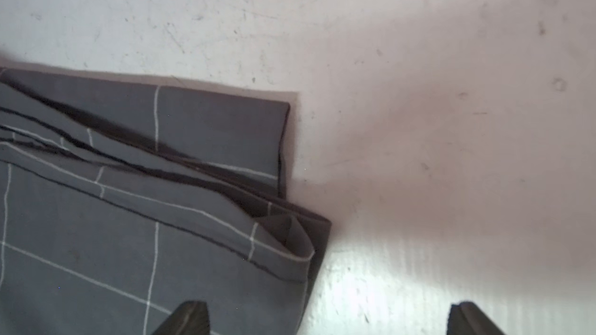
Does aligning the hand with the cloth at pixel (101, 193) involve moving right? no
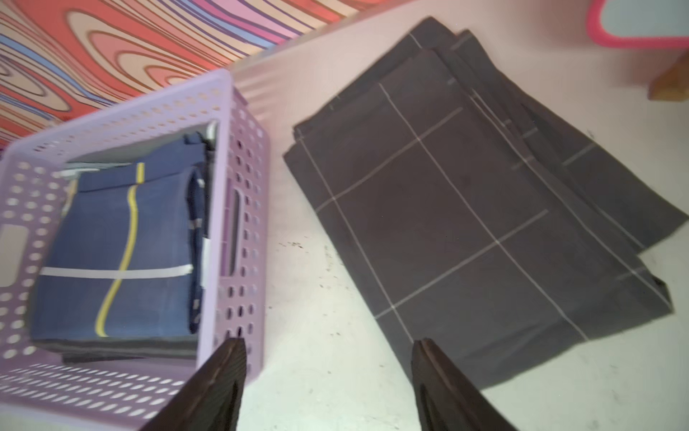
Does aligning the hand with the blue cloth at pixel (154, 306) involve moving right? no
